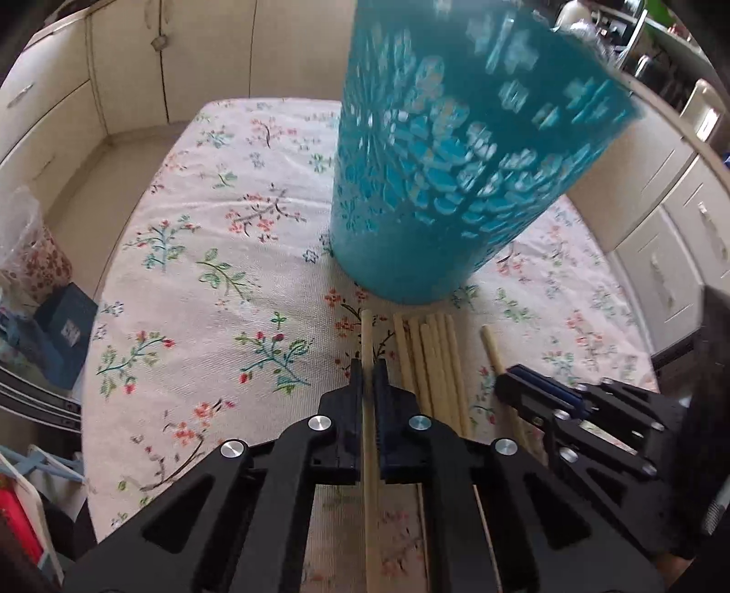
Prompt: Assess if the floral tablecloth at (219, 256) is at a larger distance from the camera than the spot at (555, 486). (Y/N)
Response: Y

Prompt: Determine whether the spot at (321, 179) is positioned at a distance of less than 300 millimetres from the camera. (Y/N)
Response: Y

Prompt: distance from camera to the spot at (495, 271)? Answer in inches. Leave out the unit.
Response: 8.0

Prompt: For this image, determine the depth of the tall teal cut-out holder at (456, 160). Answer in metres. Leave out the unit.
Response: 0.078

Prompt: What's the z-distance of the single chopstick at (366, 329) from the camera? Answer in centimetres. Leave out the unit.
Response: 14.8

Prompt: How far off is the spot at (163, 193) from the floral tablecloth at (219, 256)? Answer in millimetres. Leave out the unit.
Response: 88

